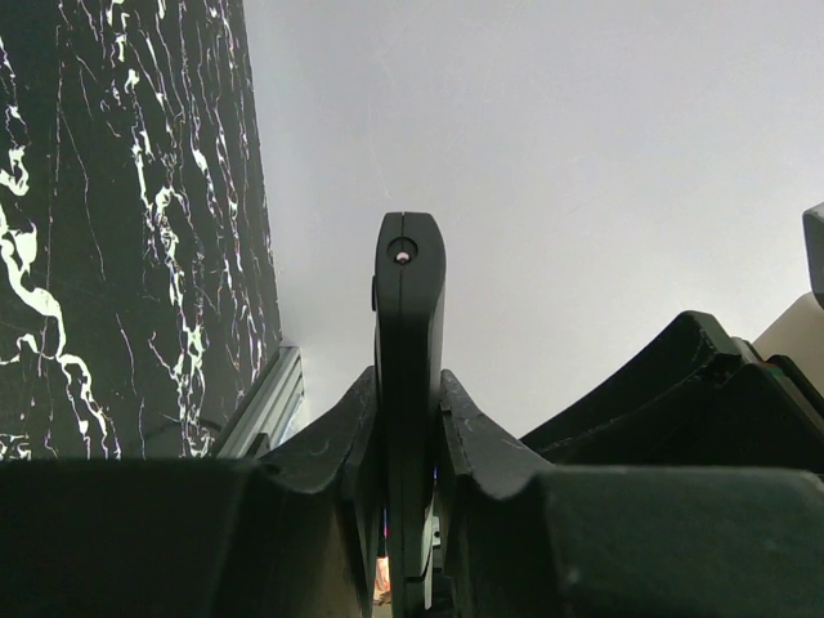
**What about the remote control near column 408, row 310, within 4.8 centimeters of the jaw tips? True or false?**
false

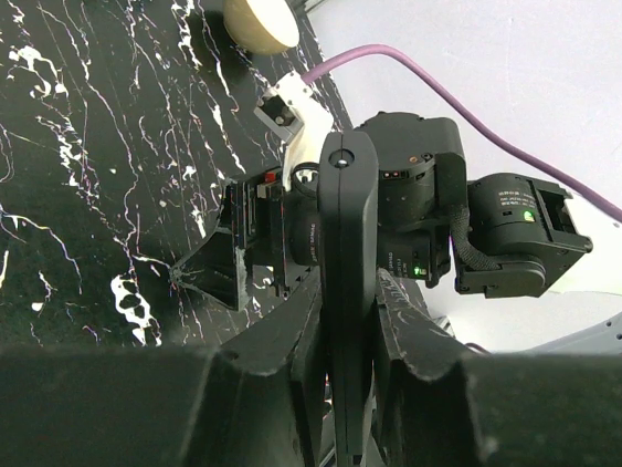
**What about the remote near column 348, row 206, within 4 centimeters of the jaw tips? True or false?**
false

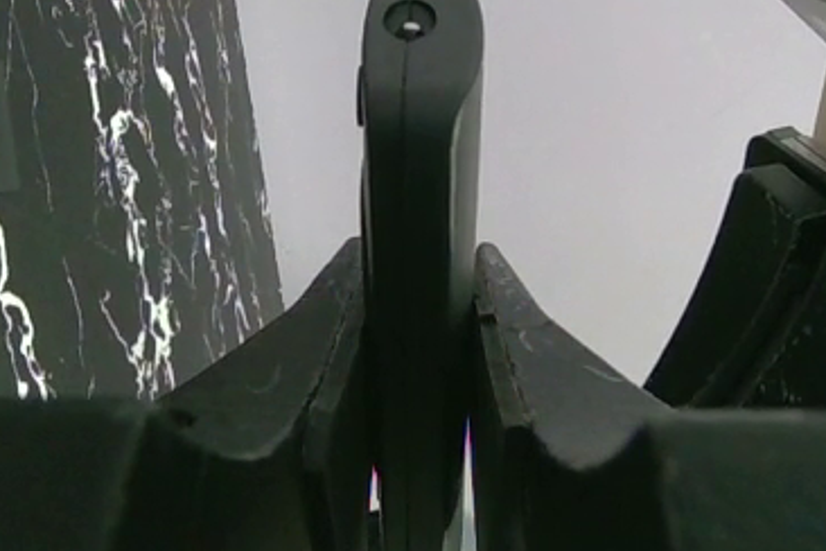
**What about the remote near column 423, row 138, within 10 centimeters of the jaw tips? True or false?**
true

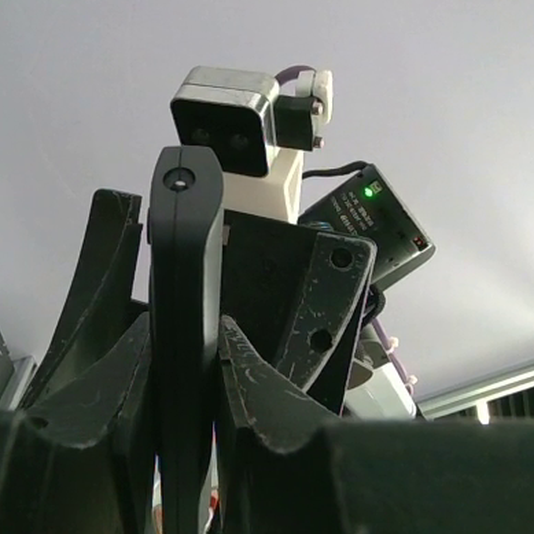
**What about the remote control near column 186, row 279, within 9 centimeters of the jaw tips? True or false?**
true

